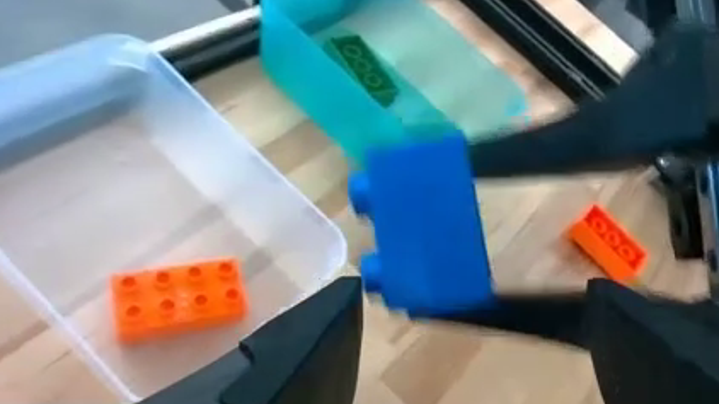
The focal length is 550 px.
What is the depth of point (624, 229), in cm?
50.2
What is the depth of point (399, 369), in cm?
34.4
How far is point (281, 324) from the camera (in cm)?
8.1
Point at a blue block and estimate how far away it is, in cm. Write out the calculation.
Position in the image: (413, 190)
Edges: (402, 146), (434, 315)
Size in the image = √((434 - 402)² + (315 - 146)²) = 172 px
Real size ≈ 4.4 cm
Depth = focal length × real size / size in the image = 550 × 4.4 / 172 = 14.1 cm
